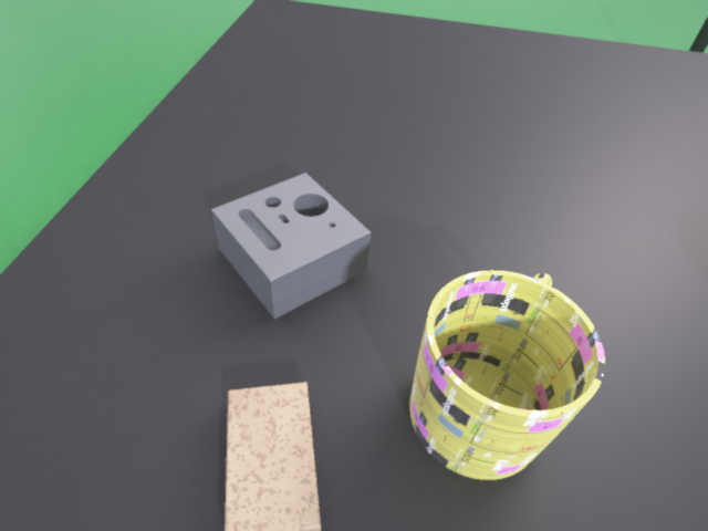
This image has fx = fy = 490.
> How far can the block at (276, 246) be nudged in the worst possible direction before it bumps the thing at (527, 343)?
3.3 in
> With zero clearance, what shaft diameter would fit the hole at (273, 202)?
0.5 in
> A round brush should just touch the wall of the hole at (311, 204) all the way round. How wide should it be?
1.0 in
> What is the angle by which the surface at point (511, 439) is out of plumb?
2°
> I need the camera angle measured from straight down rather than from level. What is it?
43°
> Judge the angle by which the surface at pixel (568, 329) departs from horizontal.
89°
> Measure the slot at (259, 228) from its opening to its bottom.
0.2 in
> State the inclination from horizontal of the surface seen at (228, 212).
0°
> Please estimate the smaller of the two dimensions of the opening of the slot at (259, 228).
0.4 in
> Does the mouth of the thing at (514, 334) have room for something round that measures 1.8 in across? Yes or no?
yes
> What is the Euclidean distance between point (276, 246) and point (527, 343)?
6.5 in
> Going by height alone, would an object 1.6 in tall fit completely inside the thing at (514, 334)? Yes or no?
yes
